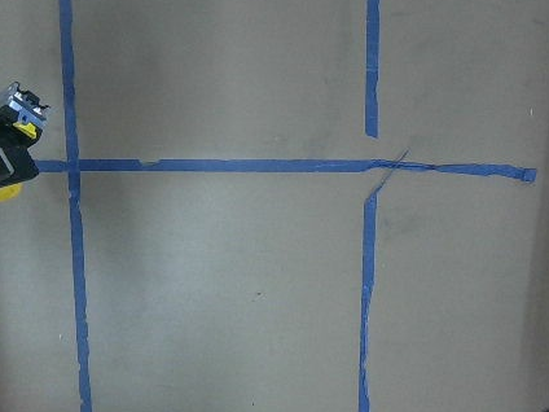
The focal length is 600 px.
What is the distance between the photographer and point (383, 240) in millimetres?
490

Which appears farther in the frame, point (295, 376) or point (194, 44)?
point (295, 376)

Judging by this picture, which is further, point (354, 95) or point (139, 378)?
point (139, 378)

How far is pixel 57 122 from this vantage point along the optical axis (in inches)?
19.35

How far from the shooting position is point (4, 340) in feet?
1.717

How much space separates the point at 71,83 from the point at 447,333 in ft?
1.206

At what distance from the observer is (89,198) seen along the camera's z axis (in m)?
0.500

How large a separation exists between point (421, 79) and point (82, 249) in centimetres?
30.8

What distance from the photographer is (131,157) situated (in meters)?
0.492

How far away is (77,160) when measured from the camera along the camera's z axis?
19.50 inches

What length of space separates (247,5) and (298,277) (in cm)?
22.0

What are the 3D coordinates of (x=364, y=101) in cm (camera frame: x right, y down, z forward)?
(7.1, -8.3, 47.4)

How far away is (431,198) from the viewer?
0.482 metres

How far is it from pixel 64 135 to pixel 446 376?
37.4 cm

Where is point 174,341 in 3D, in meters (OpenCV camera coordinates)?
(-0.085, 0.115, 0.514)

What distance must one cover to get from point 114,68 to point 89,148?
0.220ft

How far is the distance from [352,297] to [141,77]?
24.6 centimetres

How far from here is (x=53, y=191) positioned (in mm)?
500

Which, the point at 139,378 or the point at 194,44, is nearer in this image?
the point at 194,44

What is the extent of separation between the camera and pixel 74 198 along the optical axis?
0.501 meters

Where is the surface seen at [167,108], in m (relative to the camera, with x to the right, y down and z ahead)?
(-0.084, -0.078, 0.484)
